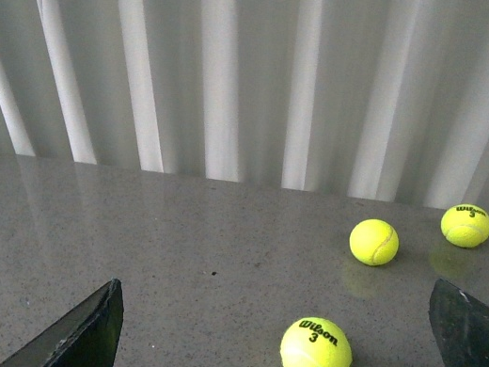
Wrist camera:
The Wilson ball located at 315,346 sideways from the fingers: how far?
right by 6.4 cm

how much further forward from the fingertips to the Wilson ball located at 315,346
about 16.8 cm

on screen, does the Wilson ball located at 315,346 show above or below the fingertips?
below

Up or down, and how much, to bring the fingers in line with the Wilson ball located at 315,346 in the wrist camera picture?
down by 21.4 cm

